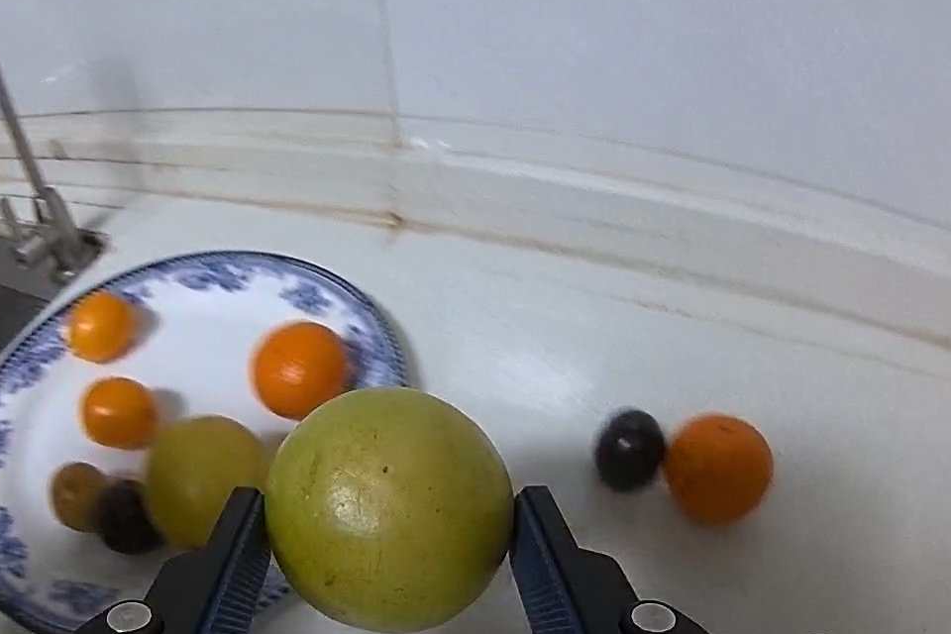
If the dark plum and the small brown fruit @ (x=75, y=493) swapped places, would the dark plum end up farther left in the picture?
Yes
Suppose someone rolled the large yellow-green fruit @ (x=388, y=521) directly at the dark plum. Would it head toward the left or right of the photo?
Right
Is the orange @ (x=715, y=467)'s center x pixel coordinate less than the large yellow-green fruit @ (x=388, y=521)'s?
No
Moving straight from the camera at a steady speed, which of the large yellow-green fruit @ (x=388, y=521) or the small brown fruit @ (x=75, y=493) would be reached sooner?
The large yellow-green fruit
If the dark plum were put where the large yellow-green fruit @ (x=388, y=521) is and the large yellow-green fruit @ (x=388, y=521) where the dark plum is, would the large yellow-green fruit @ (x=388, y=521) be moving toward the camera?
No
